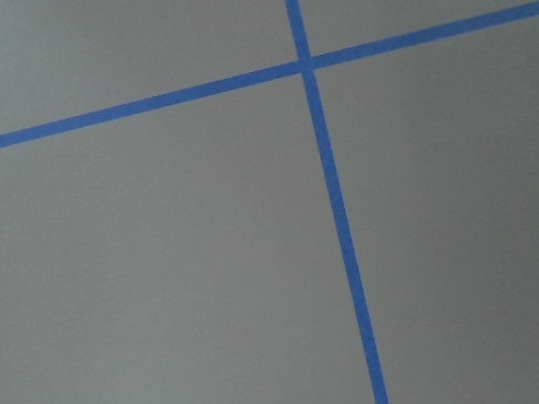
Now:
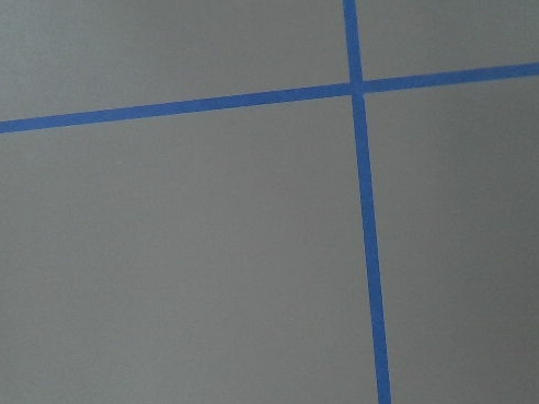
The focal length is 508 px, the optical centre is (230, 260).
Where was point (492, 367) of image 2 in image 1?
[476, 328]
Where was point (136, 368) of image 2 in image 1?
[124, 378]
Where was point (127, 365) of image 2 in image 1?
[115, 376]
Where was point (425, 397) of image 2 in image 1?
[413, 367]
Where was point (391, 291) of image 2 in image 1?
[367, 267]
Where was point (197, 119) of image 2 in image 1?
[148, 119]
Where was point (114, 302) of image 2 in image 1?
[92, 316]
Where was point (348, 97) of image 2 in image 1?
[299, 76]
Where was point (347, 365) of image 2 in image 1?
[333, 346]
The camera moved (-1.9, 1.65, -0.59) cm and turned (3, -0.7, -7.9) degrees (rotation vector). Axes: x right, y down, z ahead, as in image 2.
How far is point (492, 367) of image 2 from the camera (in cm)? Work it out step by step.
Same point in image 1: (476, 328)
Lens distortion: small
Without the rotation = (476, 328) rotated by (-3, 0.7, 7.9) degrees = (473, 390)
Shift in y = 390 - 367 = 23 px
Pixels from centre = 390 - 260 = 130 px
Depth = (focal length * move down - pixels from centre * move ahead) / shift = (508 * 1.65 - 130 * (-0.59)) / 23 = (838.2 - (-76.7)) / 23 = 914.9 / 23 = 39.8 cm
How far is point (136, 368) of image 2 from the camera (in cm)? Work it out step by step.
Same point in image 1: (124, 378)
Lens distortion: small
Without the rotation = (124, 378) rotated by (-3, 0.7, 7.9) degrees = (112, 390)
Shift in x = 112 - 136 = -24 px
Pixels from centre = 112 - 230 = -118 px
Depth = (focal length * move right - pixels from centre * move ahead) / shift = (508 * (-1.9) - (-118) * (-0.59)) / (-24) = (-965.2 - 69.62) / (-24) = -1034.82 / (-24) = 43.1 cm
